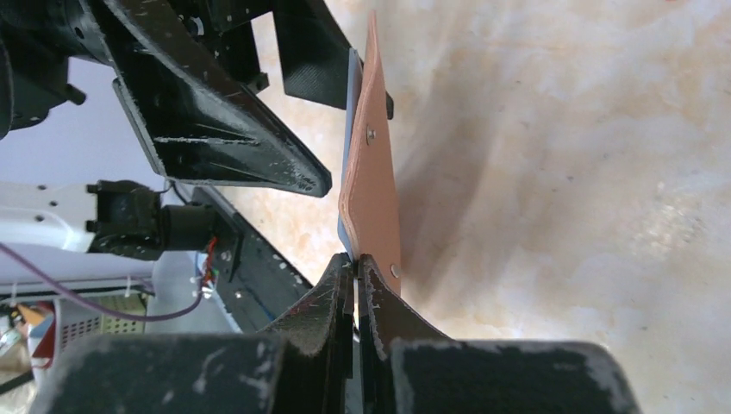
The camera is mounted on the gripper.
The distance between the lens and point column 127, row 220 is 42.7 centimetres.
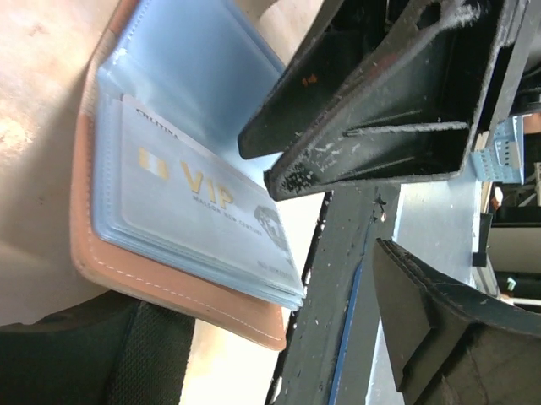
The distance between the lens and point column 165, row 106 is 14.7 centimetres.
